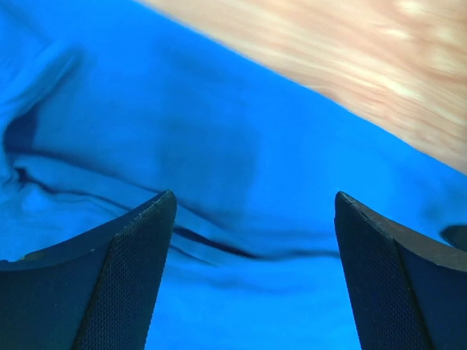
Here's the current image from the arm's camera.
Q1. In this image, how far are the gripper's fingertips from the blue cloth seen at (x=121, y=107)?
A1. 80 mm

